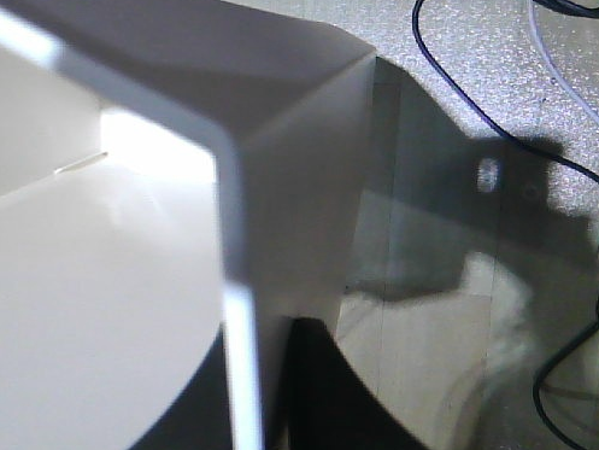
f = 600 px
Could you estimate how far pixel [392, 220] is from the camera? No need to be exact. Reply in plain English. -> The distance from the camera to pixel [392, 220] is 29 inches.
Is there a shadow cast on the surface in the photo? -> Yes, there is
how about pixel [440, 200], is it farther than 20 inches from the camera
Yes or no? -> Yes.
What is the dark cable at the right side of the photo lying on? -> The speckled grey surface
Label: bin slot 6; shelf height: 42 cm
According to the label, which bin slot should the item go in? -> The item should go in bin slot 6.
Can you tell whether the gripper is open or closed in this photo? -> No, it isn't clear
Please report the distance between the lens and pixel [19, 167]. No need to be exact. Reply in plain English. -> Seen from the camera, pixel [19, 167] lies at a depth of 18 inches.
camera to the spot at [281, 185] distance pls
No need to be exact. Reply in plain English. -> The spot at [281, 185] lies at roughly 4 inches from the camera.
